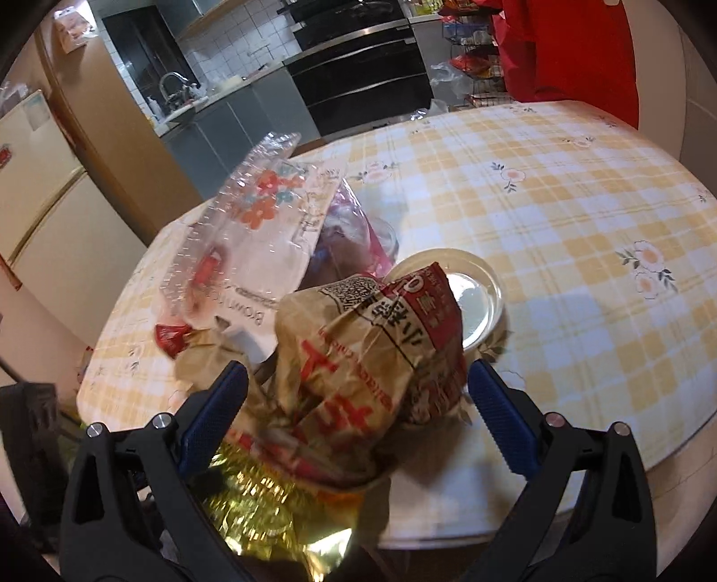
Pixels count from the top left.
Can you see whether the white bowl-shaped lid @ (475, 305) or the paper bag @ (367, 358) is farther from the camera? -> the white bowl-shaped lid
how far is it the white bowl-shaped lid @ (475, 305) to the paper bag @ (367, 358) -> 0.109 metres
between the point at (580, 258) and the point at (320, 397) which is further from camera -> the point at (580, 258)
